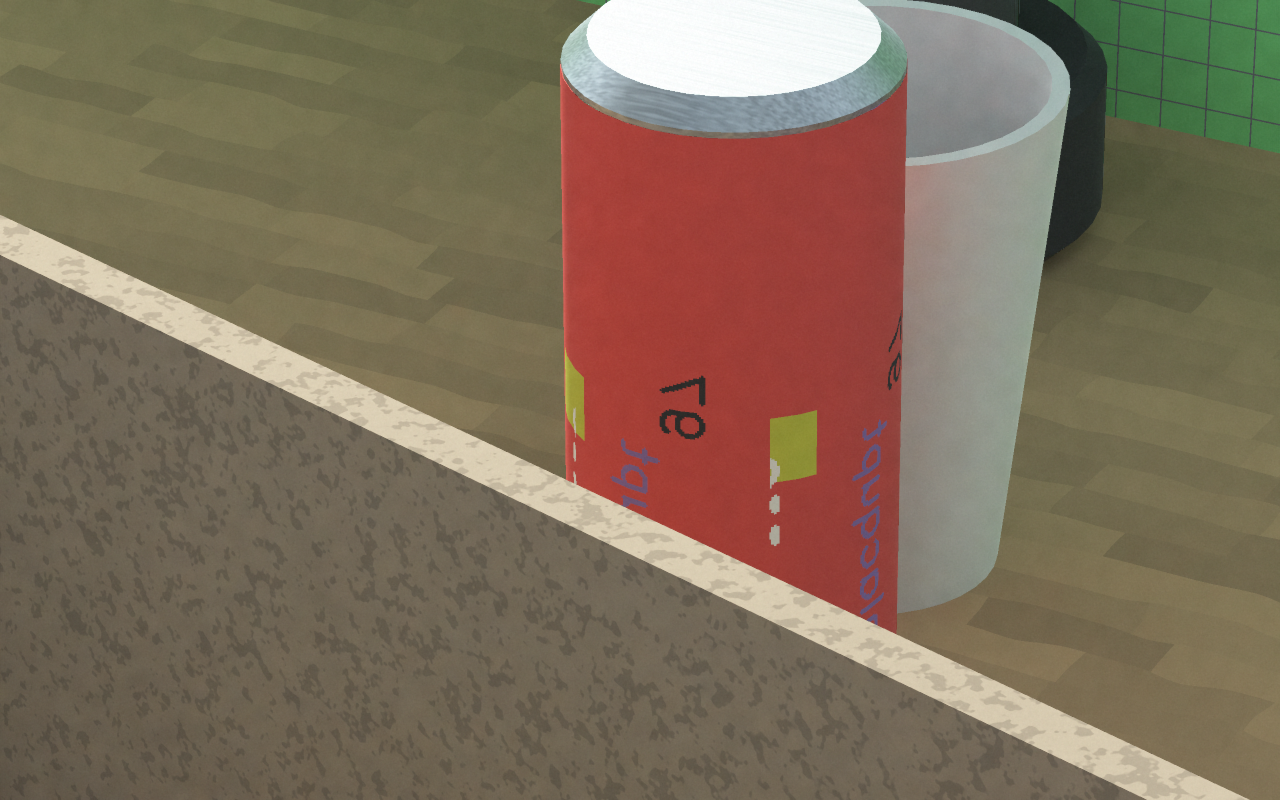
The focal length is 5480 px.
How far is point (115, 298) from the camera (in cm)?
67.7
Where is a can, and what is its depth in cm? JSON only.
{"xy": [740, 281], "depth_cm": 82.6}
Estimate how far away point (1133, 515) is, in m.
0.97
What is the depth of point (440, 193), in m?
1.09
